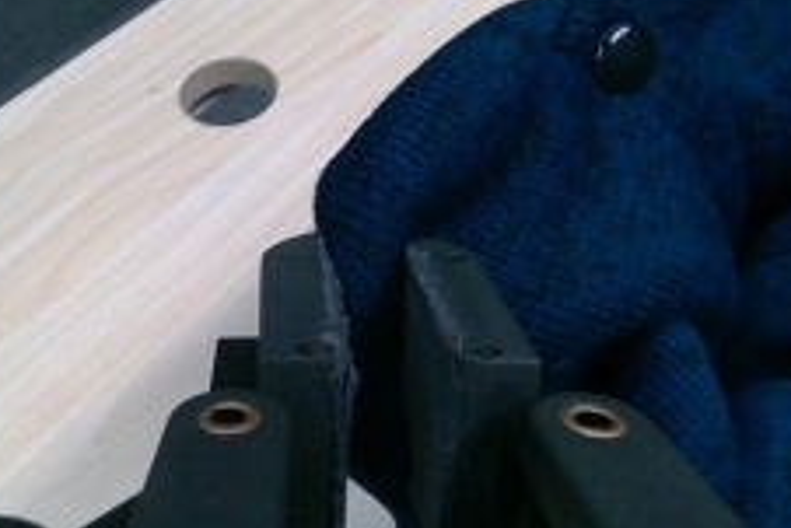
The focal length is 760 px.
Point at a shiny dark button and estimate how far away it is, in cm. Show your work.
Position in the image: (624, 50)
Edge pixels: (624, 22), (624, 92)
Size in the image = 92 - 22 = 70 px
Physical size ≈ 1.1 cm
Depth = focal length × physical size / size in the image = 760 × 1.1 / 70 = 11.9 cm
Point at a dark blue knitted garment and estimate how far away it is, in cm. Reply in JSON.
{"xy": [726, 211], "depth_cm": 13.2}
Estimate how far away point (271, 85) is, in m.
0.392
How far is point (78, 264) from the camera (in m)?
0.329
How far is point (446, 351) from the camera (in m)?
0.077
